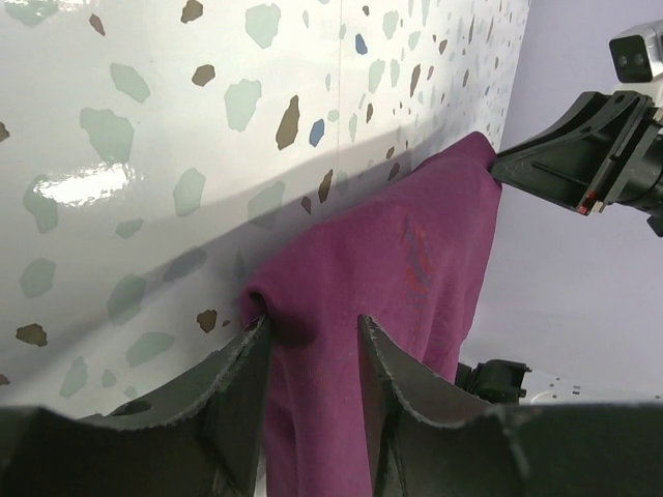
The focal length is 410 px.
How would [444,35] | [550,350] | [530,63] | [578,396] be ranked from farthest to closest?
[550,350] → [530,63] → [578,396] → [444,35]

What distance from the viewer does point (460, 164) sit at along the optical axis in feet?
0.993

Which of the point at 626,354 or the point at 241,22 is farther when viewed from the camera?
the point at 626,354

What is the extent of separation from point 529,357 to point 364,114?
0.813m

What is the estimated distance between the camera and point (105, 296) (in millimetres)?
136

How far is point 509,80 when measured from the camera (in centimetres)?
61.0

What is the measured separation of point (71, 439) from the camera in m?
0.038

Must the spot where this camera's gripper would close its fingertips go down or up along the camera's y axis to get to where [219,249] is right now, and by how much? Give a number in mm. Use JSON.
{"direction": "up", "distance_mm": 26}

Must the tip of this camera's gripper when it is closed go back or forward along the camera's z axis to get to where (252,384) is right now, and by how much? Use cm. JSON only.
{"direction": "back", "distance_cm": 4.2}

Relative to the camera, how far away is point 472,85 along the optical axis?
1.471 feet

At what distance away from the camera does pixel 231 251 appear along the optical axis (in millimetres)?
184

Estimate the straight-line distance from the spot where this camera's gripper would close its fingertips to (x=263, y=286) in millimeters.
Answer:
22

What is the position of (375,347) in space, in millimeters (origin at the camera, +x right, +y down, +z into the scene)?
(10, 25, 107)

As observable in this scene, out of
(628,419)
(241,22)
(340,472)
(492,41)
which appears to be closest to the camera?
(628,419)

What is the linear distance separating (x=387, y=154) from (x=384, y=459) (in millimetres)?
251

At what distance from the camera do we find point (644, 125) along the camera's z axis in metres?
0.311

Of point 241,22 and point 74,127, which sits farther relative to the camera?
point 241,22

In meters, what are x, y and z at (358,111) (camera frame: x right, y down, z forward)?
(0.013, -0.086, 0.247)

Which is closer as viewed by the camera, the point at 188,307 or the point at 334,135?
the point at 188,307

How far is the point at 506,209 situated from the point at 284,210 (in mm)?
651

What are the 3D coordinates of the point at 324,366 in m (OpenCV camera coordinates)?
(-0.005, 0.045, 0.160)

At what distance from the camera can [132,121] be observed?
0.127 meters

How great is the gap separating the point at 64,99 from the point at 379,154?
0.210 m

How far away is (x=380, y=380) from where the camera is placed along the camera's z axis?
0.087m

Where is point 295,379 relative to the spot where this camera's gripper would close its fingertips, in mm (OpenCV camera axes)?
(-8, 25, 7)

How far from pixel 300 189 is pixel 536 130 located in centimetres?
60.1

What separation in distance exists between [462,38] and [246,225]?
0.306 m
